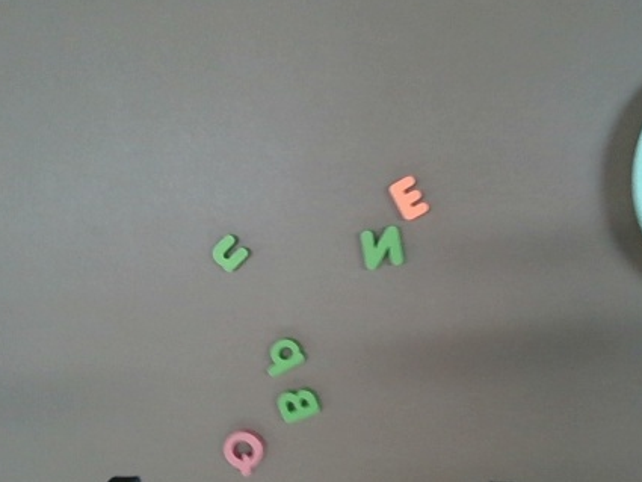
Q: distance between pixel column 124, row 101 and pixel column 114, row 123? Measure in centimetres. As the crow flies, pixel column 124, row 101 to pixel column 114, row 123 is 1.9 centimetres.
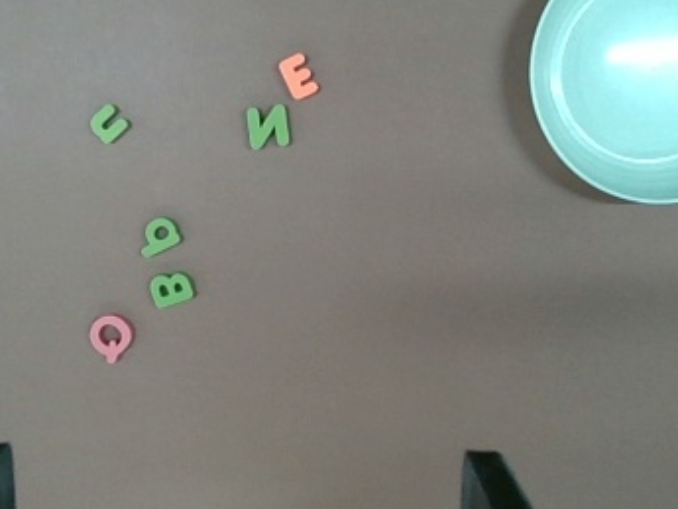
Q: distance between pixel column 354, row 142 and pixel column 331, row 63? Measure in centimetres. As the crow flies, pixel column 354, row 142 to pixel column 331, row 63 is 6.3 centimetres.
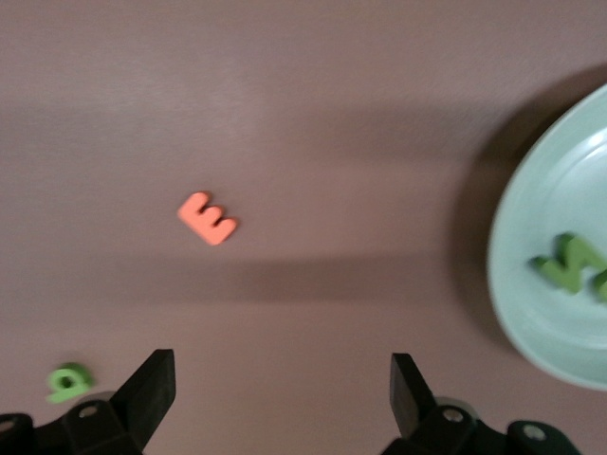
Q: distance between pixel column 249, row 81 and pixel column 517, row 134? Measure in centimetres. As the crow flies, pixel column 249, row 81 to pixel column 517, row 134 is 15.8 centimetres.
